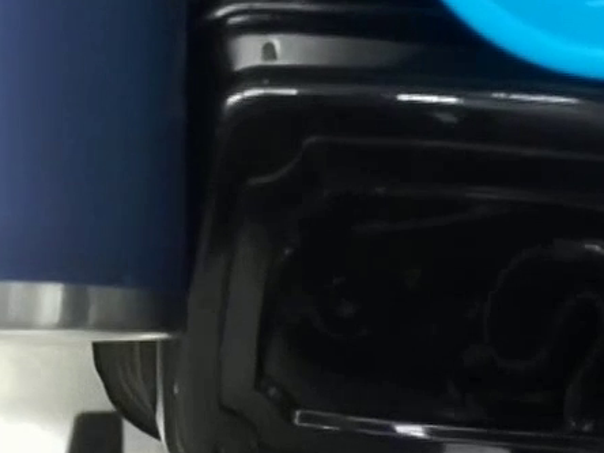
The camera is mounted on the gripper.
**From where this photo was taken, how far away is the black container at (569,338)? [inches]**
The depth is 9.6 in.

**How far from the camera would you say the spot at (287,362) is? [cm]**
Close to 23.9 cm.

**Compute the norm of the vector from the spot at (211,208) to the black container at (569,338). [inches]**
It's about 3.6 in.

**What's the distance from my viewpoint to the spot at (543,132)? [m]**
Estimated at 0.221 m.

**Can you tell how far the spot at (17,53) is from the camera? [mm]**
Depth: 170 mm.

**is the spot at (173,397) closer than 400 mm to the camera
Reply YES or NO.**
YES

